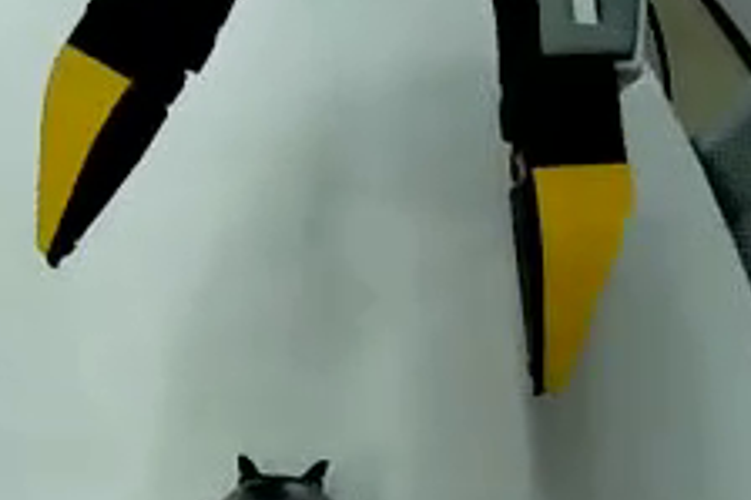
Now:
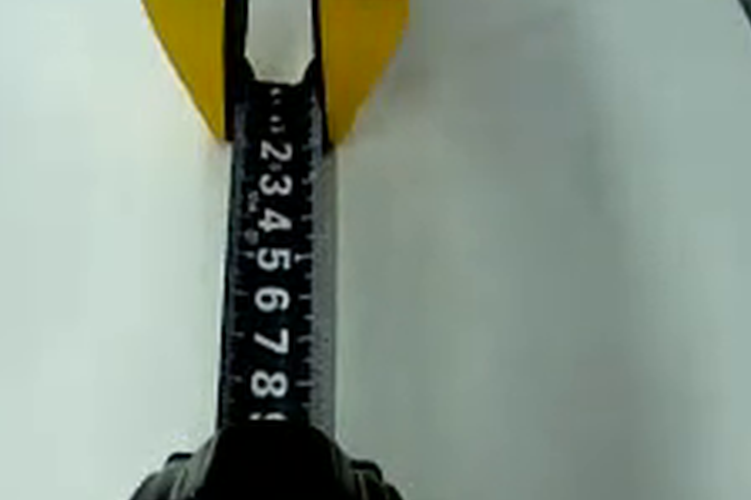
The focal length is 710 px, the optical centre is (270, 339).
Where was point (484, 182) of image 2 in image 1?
[463, 326]
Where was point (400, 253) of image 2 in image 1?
[392, 381]
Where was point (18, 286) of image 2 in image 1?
[86, 393]
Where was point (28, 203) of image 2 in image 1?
[96, 328]
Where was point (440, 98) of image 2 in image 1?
[431, 258]
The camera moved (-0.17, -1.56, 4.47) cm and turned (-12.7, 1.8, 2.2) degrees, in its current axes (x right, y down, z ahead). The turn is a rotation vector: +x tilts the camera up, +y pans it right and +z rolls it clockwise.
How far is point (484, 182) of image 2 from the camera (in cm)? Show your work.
In image 1: (463, 326)
Lens distortion: too large to triangulate
Estimated depth: about 18.5 cm
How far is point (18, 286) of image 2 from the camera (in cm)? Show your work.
In image 1: (86, 393)
Lens distortion: too large to triangulate
Estimated depth: about 17.1 cm
